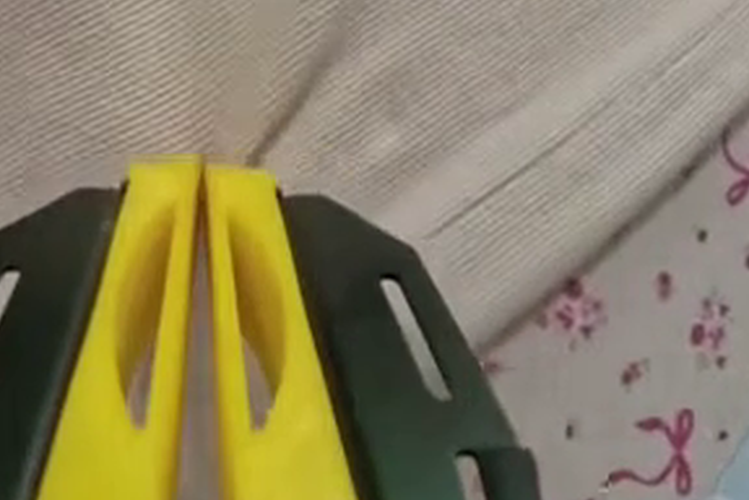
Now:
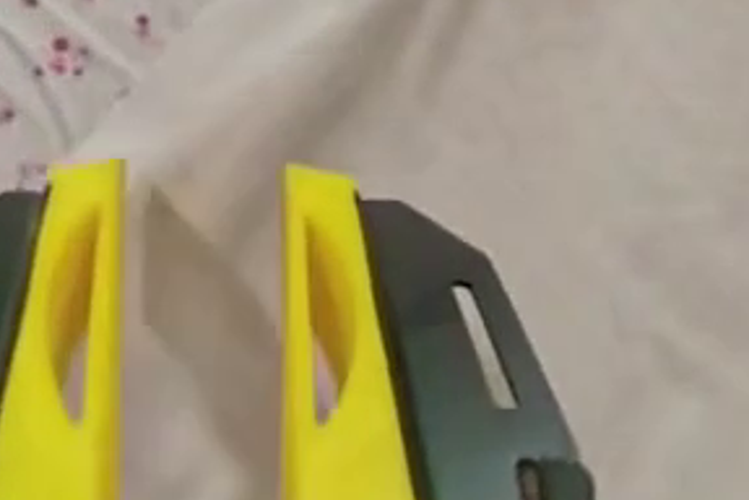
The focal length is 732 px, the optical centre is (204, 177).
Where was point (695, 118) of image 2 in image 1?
out of view
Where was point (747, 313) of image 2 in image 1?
out of view
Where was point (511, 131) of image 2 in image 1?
out of view
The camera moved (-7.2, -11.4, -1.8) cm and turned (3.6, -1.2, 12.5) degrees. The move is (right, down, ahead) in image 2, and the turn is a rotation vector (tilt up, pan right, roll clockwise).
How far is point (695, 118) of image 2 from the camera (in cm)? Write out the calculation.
Same point in image 1: out of view, so can't triangulate
Depth ≈ 18.9 cm
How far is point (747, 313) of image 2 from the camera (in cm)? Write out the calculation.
Same point in image 1: out of view, so can't triangulate
Depth ≈ 17.8 cm
